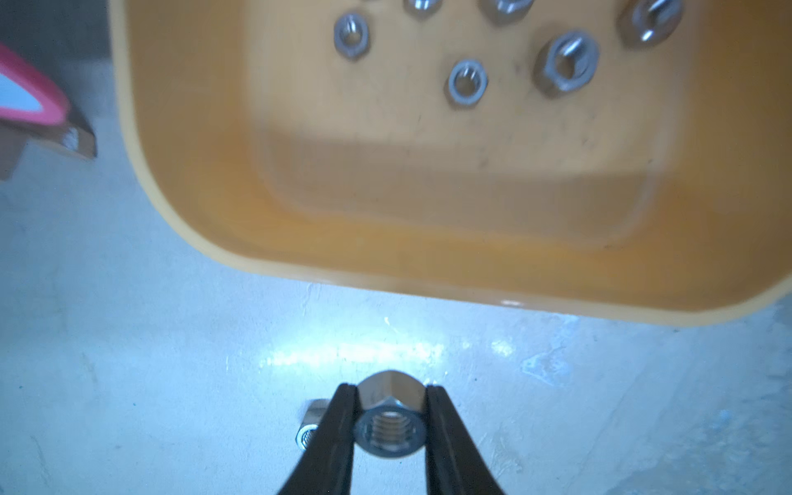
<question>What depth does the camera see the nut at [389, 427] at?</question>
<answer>Looks like 8.5 centimetres.</answer>
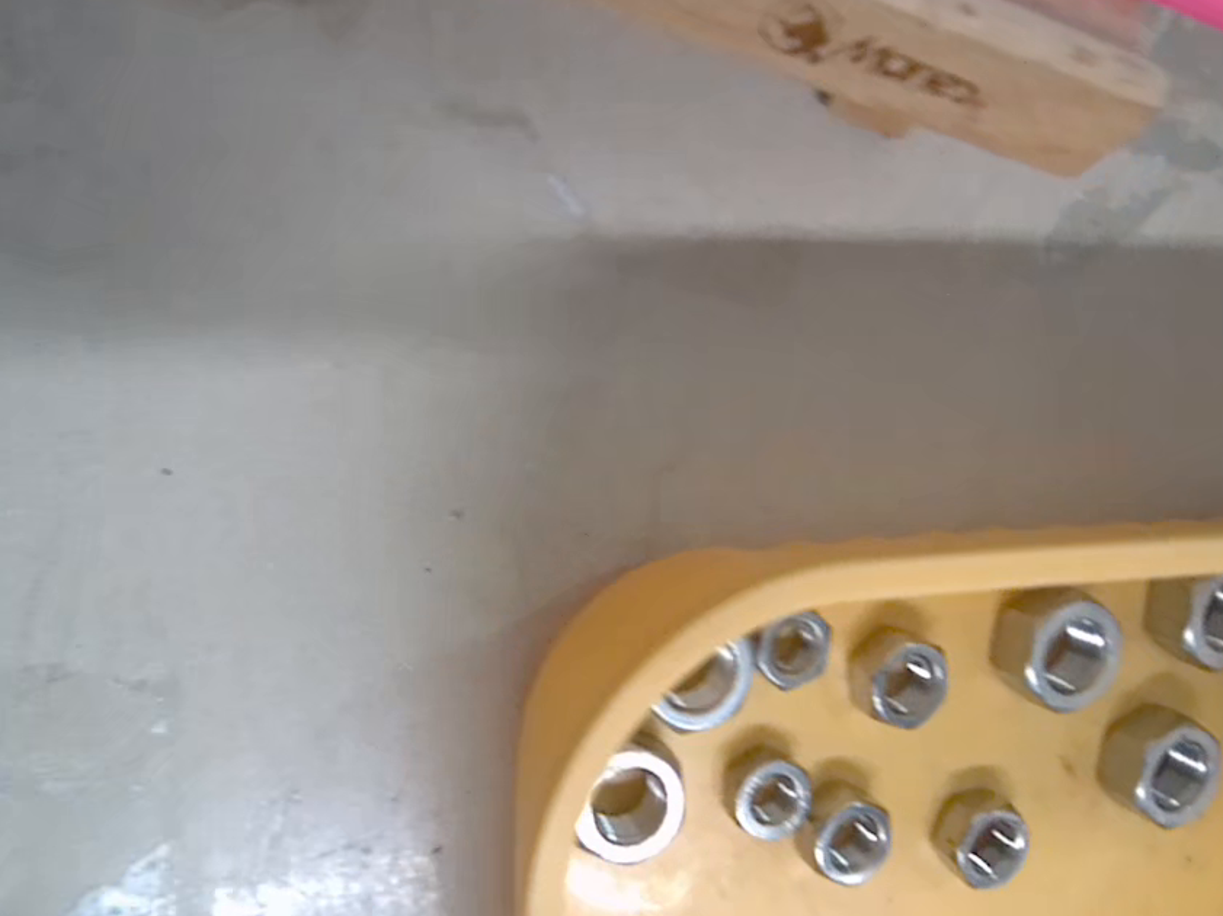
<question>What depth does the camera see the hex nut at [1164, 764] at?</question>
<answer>Looks like 24.0 centimetres.</answer>
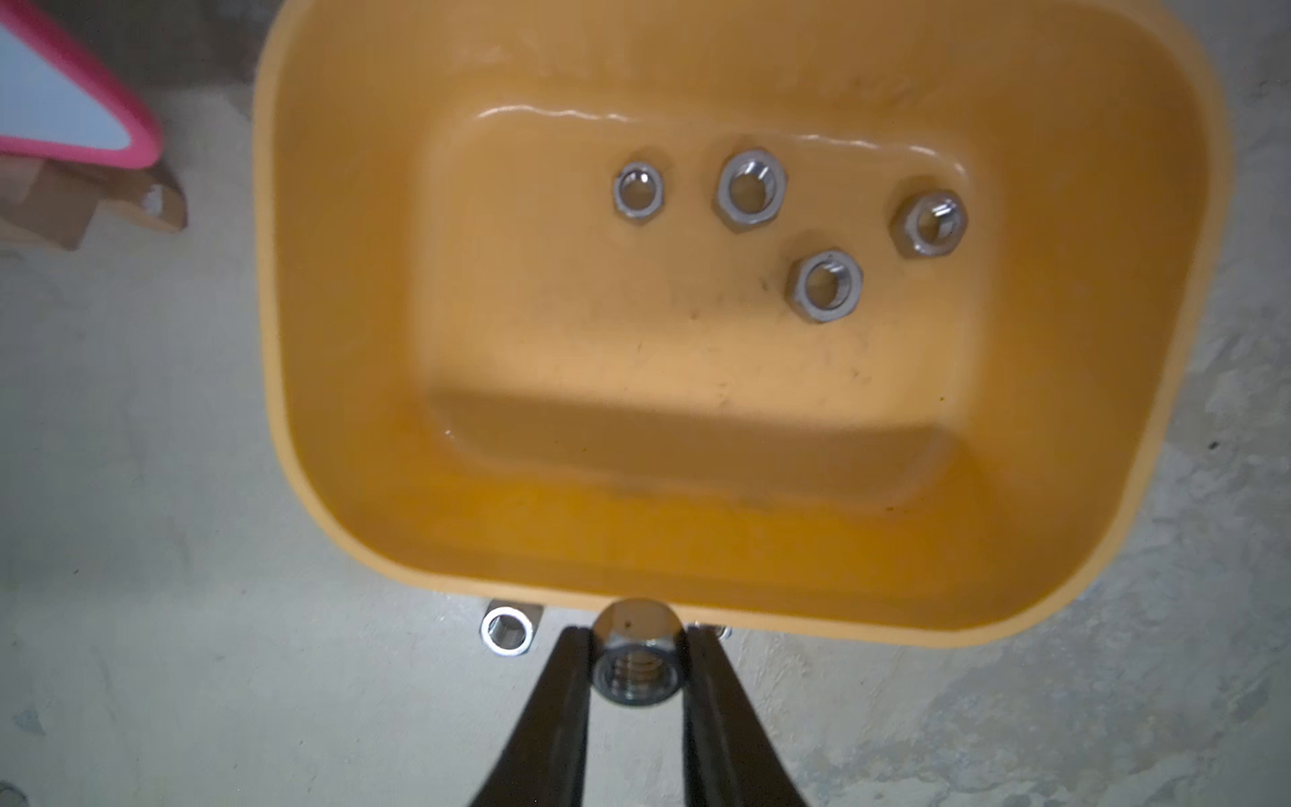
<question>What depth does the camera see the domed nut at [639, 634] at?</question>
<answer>Looks like 8.6 centimetres.</answer>
